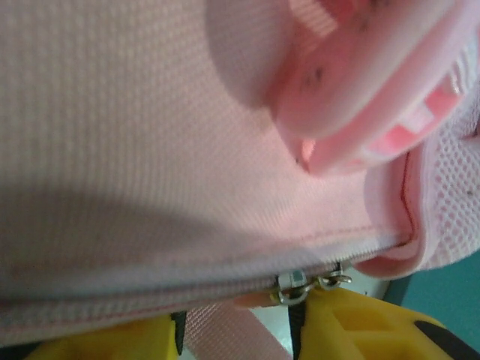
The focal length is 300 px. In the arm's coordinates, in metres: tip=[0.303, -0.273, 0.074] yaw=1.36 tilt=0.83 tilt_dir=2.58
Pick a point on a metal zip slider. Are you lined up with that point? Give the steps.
Metal zip slider: at (296, 283)
Spot straight below the gripper: (237, 290)
Error right in the image: about 0.007 m
Error up in the image: about 0.002 m
Image right, in the arm's axes = (cos(yaw), sin(yaw)) = (cos(1.36), sin(1.36)) = (0.209, 0.978)
Image up, in the arm's axes = (-sin(yaw), cos(yaw)) = (-0.978, 0.209)
Move = error right * image right + error up * image up = 0.007 * (0.209, 0.978) + 0.002 * (-0.978, 0.209) = (0.000, 0.007) m
New position = tip + move = (0.303, -0.273) + (0.000, 0.007) = (0.303, -0.266) m
Length of the move = sqrt(0.000^2 + 0.007^2) = 0.007 m
Lined up (within 0.02 m)? 0.007 < 0.02, so yes
